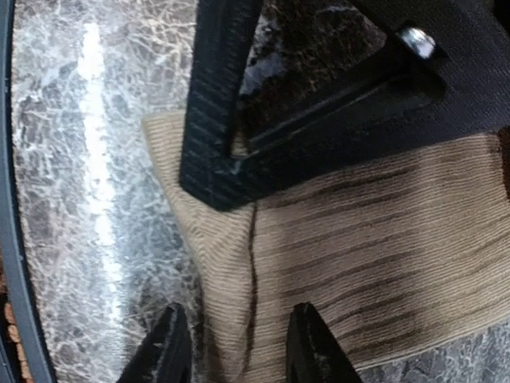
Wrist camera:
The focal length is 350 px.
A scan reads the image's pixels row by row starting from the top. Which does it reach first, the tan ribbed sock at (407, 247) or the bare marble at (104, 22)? the bare marble
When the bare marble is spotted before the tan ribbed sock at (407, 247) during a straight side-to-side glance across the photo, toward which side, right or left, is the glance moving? right
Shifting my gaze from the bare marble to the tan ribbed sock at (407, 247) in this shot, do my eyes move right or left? right
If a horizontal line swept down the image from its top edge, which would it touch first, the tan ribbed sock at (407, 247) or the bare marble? the bare marble
